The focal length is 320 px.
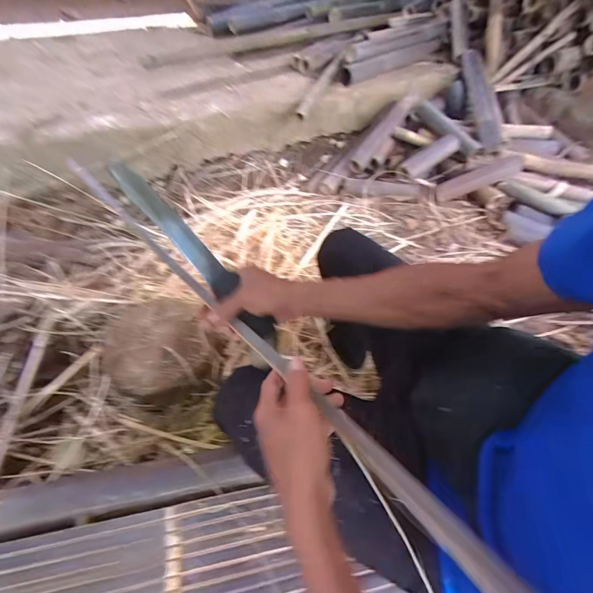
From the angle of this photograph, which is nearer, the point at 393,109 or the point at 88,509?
the point at 88,509

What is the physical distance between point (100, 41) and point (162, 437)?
6.037 feet

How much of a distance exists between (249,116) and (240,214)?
0.458 meters

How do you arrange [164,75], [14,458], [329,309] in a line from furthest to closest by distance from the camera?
[164,75] → [14,458] → [329,309]

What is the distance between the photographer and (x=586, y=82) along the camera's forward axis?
1.482m

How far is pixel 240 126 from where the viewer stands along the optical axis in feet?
4.415

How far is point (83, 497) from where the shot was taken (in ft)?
1.502

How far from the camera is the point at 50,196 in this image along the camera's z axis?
1.186 m

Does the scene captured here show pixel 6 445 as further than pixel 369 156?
No

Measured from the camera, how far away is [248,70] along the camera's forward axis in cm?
148.6

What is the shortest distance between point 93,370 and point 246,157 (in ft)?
3.393

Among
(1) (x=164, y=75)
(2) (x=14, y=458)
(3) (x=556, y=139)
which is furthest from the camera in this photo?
(3) (x=556, y=139)

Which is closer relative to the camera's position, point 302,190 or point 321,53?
point 302,190

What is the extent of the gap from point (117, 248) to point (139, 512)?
2.814ft

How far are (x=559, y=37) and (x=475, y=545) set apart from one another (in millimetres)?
2166

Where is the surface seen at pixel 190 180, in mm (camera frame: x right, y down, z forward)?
(-457, -502, 1376)

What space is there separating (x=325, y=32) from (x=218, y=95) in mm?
816

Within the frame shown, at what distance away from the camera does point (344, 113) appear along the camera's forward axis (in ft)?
4.910

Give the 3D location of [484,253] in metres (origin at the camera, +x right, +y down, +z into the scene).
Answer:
(0.709, -0.161, 1.200)

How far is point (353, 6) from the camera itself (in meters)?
1.810

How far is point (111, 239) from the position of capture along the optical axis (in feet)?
3.765

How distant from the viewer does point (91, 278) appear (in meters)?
1.021

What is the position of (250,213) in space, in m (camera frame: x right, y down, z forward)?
(-0.168, -0.305, 1.170)
